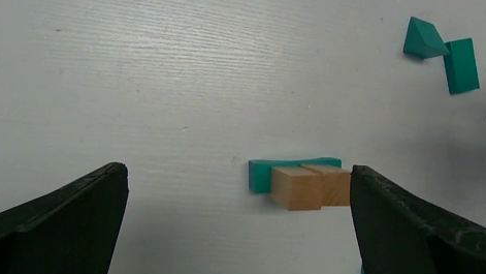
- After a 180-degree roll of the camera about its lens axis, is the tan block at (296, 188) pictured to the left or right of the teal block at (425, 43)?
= right
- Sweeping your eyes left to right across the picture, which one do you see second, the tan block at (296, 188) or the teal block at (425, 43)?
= the teal block
